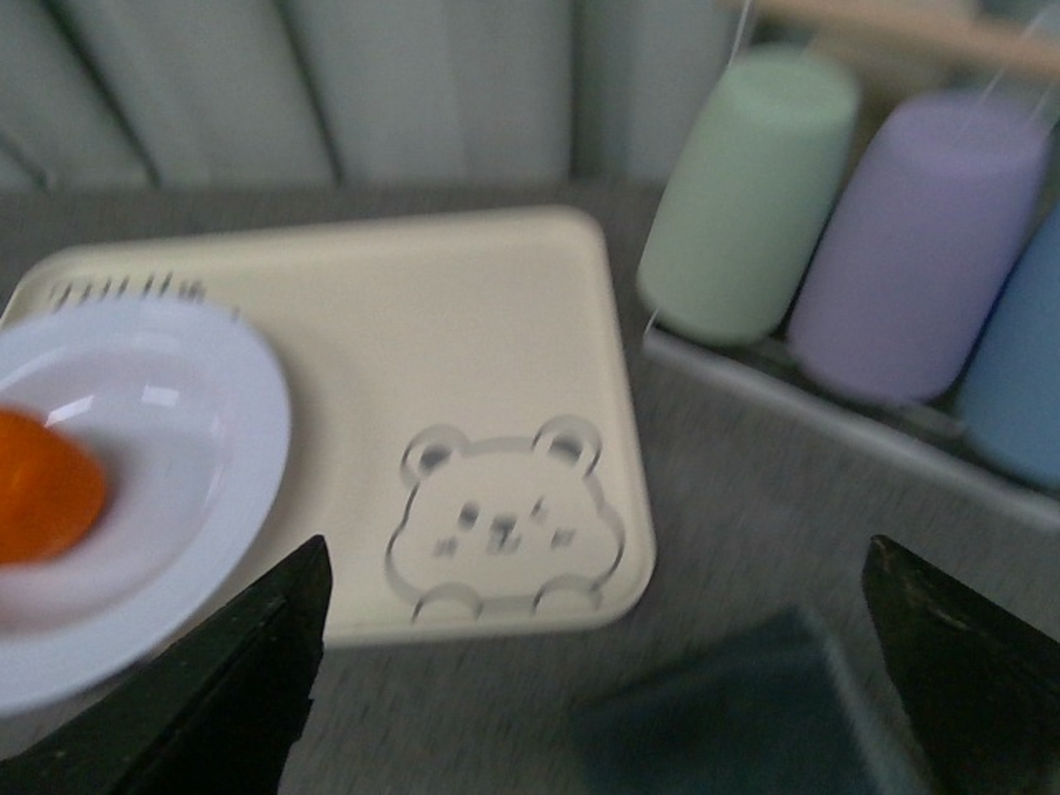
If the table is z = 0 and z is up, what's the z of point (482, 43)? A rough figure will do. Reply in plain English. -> It's 10 cm up.
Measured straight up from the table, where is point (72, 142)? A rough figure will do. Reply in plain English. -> It's 4 cm up.
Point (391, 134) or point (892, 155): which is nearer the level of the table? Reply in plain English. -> Point (391, 134) is lower.
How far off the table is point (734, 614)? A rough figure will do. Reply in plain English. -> It's 0 cm up.
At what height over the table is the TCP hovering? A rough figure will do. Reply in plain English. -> The drop is 21 cm.
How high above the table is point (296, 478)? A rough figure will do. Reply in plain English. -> It's 0 cm up.
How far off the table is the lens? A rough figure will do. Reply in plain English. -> It's 31 cm up.
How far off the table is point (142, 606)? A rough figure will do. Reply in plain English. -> It's 3 cm up.
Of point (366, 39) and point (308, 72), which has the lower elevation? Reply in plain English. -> Point (308, 72) is lower.
